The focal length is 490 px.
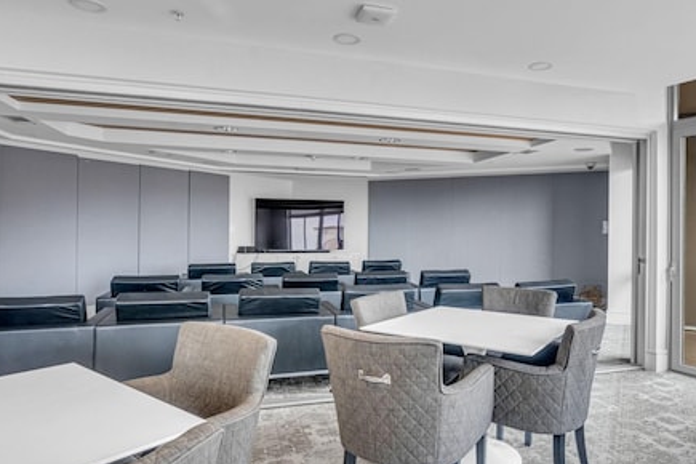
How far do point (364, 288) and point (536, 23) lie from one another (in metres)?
2.43

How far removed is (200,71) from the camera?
10.9 ft

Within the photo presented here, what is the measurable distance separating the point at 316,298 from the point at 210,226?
17.4 feet

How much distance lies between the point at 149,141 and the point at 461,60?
3967 mm

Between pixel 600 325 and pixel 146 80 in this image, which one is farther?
pixel 146 80

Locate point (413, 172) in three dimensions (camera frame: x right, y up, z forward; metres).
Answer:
(1.22, 1.11, 8.83)

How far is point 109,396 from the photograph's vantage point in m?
1.68

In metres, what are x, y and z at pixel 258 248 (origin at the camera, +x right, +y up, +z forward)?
(-1.61, -0.29, 9.23)

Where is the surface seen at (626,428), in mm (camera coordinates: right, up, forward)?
(1816, -1273, 3089)

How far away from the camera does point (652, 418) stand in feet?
10.6

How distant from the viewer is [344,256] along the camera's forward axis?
958cm

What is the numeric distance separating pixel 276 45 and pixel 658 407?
12.3ft

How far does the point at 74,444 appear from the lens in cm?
133

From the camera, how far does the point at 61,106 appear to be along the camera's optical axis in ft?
14.0

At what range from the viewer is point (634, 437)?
9.66 ft

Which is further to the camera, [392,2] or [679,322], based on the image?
[679,322]

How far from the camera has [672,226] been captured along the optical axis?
4.21 metres

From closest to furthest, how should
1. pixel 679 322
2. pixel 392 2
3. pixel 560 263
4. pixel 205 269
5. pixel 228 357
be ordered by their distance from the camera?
pixel 228 357
pixel 392 2
pixel 679 322
pixel 205 269
pixel 560 263

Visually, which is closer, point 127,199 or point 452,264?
point 127,199

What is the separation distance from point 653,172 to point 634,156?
0.28 meters

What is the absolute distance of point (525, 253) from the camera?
8563 millimetres

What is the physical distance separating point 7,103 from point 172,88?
1.82 metres

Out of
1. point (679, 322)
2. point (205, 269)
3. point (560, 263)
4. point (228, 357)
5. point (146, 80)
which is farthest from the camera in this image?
point (560, 263)
